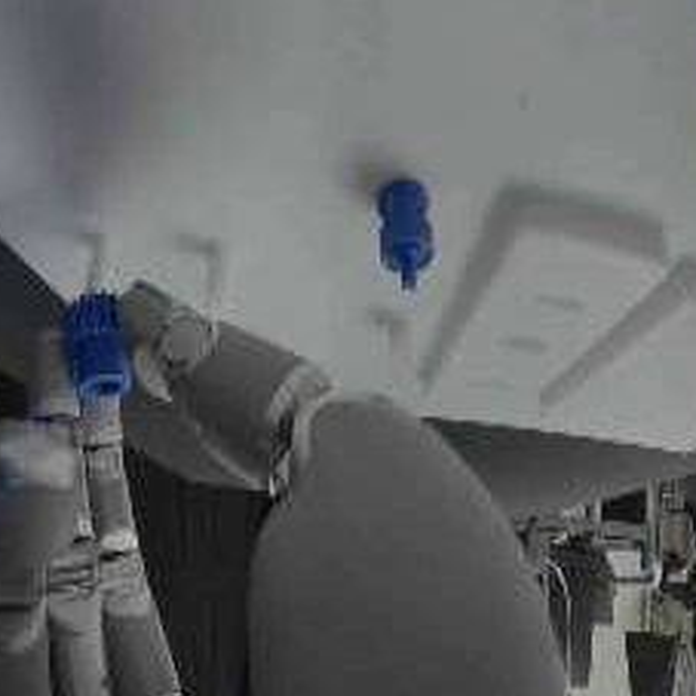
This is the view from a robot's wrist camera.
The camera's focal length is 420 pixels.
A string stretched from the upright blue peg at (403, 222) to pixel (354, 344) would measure 89 mm.
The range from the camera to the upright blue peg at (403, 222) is 107 mm.
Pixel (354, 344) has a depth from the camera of 192 mm.
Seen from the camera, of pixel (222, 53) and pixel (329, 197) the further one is pixel (329, 197).
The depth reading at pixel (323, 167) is 108 mm.
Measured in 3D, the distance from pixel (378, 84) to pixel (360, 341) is 111 mm.
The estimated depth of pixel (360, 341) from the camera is 191 mm.
